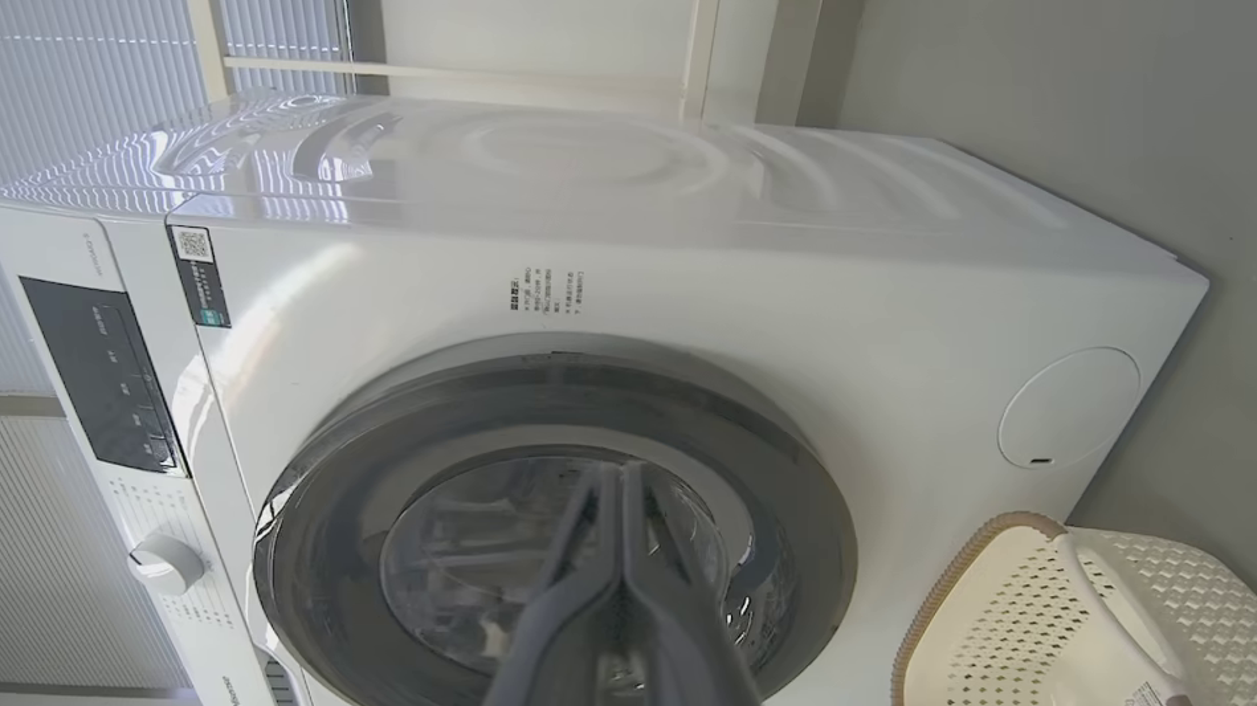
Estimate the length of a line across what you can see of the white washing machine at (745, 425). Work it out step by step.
True size ≈ 70.4 cm
Opposite edges: (72, 425), (1123, 425)
Size in pixels = 1123 - 72 = 1051 px
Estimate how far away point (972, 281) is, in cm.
36.9
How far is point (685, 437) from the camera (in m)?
0.374
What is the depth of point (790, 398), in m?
0.404
